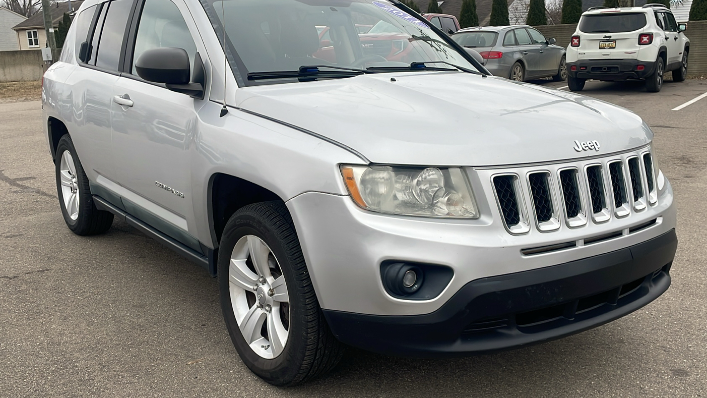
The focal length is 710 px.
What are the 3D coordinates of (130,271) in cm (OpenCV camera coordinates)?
(-147, 48, 468)

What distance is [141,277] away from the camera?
455cm

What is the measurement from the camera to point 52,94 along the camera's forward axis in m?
5.30

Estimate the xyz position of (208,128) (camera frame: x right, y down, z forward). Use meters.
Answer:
(-0.66, -0.32, 3.25)

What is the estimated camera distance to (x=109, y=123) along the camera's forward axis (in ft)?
14.0

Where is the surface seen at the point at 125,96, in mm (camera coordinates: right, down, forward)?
(-1296, -582, 4045)

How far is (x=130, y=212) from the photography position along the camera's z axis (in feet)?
14.1

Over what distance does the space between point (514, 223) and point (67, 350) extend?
2.28 meters

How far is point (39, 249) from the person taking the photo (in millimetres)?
5153

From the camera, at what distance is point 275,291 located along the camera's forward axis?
9.77 feet

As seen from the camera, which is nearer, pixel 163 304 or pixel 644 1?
pixel 163 304

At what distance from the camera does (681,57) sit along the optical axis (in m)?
18.0

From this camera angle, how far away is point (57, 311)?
3.97 m

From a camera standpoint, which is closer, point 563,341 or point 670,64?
point 563,341

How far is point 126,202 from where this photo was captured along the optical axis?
169 inches

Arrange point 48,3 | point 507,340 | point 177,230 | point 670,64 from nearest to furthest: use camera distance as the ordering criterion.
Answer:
point 507,340
point 177,230
point 670,64
point 48,3

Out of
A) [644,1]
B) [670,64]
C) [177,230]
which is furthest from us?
[644,1]

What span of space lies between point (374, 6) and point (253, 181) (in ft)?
6.29

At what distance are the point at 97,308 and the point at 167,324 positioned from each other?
51 centimetres

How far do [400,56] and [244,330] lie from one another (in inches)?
70.2

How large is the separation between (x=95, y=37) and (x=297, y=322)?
9.81ft

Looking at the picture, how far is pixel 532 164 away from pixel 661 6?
1643 centimetres
